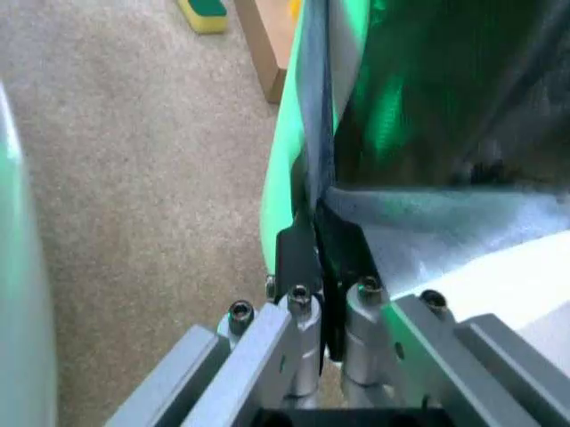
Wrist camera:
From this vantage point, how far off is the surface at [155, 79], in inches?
16.3 in
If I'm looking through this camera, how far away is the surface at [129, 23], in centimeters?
43.1 cm
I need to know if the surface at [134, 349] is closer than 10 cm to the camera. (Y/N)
N
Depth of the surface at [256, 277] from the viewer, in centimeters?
35.4 cm
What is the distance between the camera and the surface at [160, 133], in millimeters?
384 mm
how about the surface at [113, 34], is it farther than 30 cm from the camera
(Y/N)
Y
